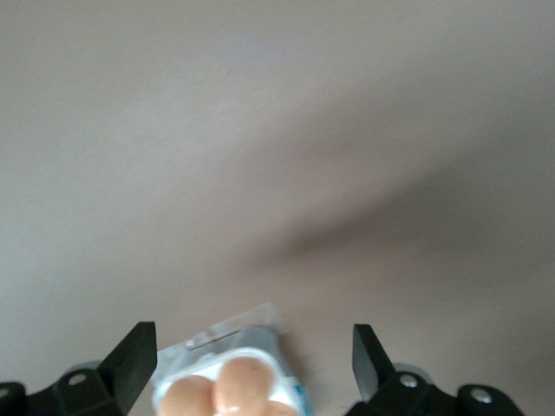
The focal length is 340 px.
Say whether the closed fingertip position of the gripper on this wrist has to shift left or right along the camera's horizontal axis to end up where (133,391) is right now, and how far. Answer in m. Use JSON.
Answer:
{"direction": "left", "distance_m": 0.045}

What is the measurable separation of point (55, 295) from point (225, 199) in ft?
0.565

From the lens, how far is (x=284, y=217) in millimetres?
248

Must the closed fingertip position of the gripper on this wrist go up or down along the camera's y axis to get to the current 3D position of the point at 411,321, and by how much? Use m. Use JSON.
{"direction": "down", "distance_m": 0.028}

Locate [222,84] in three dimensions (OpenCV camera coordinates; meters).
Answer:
(-0.039, -0.085, 0.228)

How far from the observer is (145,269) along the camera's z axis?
0.268m

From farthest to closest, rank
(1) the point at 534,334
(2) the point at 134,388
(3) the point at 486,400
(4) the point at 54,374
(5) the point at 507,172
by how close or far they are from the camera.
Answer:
(4) the point at 54,374 > (1) the point at 534,334 > (5) the point at 507,172 > (2) the point at 134,388 > (3) the point at 486,400

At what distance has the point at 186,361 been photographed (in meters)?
0.273

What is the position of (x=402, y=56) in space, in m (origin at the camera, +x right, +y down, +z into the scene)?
(0.080, -0.099, 0.216)

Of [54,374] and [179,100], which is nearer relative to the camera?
[179,100]

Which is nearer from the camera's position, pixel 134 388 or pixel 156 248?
pixel 134 388

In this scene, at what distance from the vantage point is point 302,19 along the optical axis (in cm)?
21.4

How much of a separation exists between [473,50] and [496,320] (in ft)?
0.640

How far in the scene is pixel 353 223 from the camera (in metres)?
0.245

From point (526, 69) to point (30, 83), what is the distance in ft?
1.112

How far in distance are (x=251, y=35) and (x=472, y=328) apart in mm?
268

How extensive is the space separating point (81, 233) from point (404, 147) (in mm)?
254

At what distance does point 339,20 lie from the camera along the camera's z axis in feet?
0.699

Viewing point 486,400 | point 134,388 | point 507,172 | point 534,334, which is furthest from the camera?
point 534,334

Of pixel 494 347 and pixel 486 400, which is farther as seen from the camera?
pixel 494 347

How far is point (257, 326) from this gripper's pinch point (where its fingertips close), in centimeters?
11.5

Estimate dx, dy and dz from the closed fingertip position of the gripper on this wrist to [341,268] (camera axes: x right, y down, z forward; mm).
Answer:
(57, -15, 90)

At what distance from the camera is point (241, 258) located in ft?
0.849

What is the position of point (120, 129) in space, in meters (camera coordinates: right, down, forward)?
(-0.116, -0.058, 0.243)

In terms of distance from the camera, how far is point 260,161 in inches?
9.39

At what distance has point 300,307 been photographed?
264 mm

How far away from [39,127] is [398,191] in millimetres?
268
